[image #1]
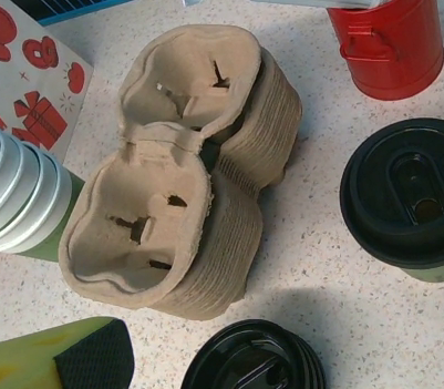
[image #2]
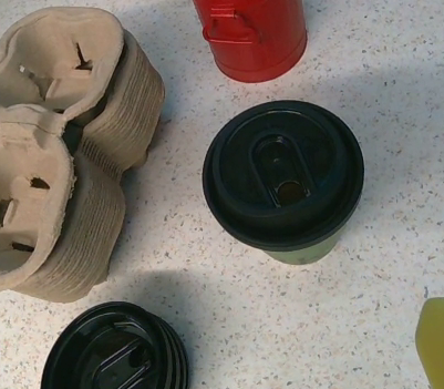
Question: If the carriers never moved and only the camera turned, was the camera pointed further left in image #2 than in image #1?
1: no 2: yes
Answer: 1

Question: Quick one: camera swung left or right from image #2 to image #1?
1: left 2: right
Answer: 1

